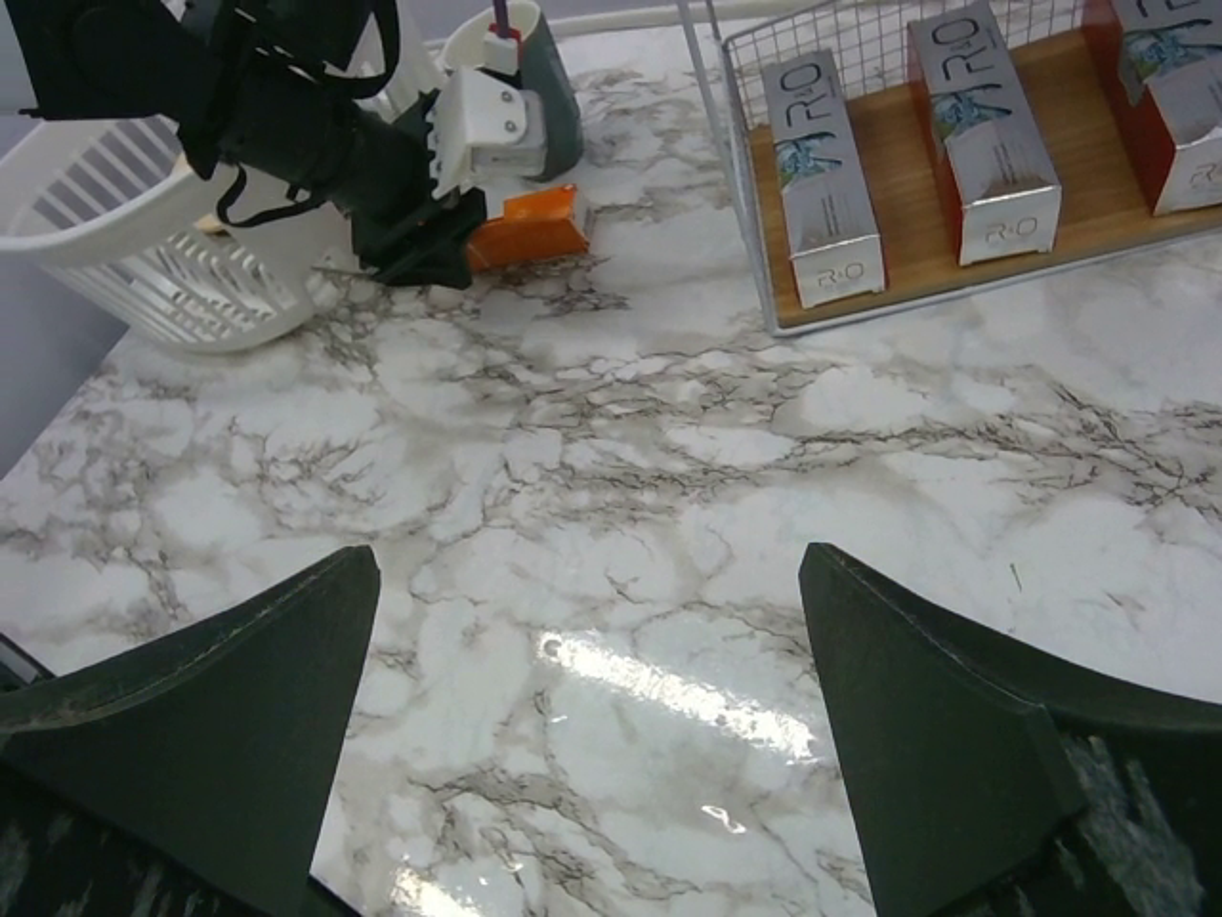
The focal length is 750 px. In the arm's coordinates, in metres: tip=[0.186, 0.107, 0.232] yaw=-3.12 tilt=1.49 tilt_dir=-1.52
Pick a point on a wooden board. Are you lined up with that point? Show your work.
Wooden board: at (1104, 214)
Going straight down, the gripper lands at: (785, 785)
Gap right in the picture ≈ 0.212 m
Gap up in the picture ≈ 0.264 m
Picture right, in the arm's axes = (cos(yaw), sin(yaw)) = (cos(-3.12), sin(-3.12)) = (-1.000, -0.022)
Picture up, in the arm's axes = (-sin(yaw), cos(yaw)) = (0.022, -1.000)
Move = gap right × picture right + gap up × picture up = 0.212 × (-1.000, -0.022) + 0.264 × (0.022, -1.000) = (-0.206, -0.269) m
Target = tip + move = (0.186, 0.107) + (-0.206, -0.269) = (-0.020, -0.162) m
Length of the move = √((-0.206)² + (-0.269)²) = 0.339 m
Lined up (within 0.02 m)? 0.339 ≥ 0.02, so no
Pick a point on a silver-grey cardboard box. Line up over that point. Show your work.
Silver-grey cardboard box: at (825, 195)
Going straight down, the gripper lands at: (785, 785)
Gap right in the picture ≈ 0.074 m
Gap up in the picture ≈ 0.291 m
Picture right, in the arm's axes = (cos(yaw), sin(yaw)) = (cos(-3.12), sin(-3.12)) = (-1.000, -0.022)
Picture up, in the arm's axes = (-sin(yaw), cos(yaw)) = (0.022, -1.000)
Move = gap right × picture right + gap up × picture up = 0.074 × (-1.000, -0.022) + 0.291 × (0.022, -1.000) = (-0.068, -0.293) m
Target = tip + move = (0.186, 0.107) + (-0.068, -0.293) = (0.118, -0.186) m
Length of the move = √((-0.068)² + (-0.293)²) = 0.301 m
Lined up to begin with (within 0.02 m)? 0.301 ≥ 0.02, so no
